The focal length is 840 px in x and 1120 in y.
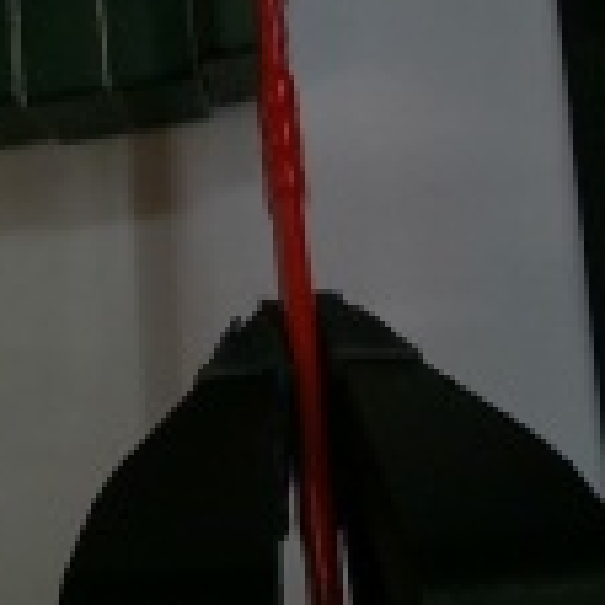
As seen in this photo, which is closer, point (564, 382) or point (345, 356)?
point (345, 356)

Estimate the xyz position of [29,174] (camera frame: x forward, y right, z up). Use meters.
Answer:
(0.233, -0.077, 0.027)

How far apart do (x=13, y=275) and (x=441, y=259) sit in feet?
0.39

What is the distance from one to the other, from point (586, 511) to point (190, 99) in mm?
154

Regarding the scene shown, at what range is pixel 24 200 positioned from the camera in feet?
0.76

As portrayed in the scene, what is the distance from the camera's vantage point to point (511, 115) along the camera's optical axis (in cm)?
23.7

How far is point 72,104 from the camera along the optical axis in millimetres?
202

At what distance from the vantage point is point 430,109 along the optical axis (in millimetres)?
237

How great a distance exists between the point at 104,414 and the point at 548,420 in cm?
12.2

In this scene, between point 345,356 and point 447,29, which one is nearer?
point 345,356

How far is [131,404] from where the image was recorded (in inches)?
9.09

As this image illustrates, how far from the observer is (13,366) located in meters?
0.23

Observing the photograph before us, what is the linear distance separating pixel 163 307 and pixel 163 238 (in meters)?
0.01

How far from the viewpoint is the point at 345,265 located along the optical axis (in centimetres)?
23.4

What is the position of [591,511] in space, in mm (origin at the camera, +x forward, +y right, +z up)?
(79, 27, -14)

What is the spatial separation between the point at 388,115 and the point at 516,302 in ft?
0.17

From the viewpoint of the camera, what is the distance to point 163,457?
9.2 centimetres

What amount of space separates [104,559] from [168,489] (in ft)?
0.04

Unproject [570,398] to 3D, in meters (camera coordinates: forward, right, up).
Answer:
(0.234, 0.073, -0.020)

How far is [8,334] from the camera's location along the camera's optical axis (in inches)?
9.09
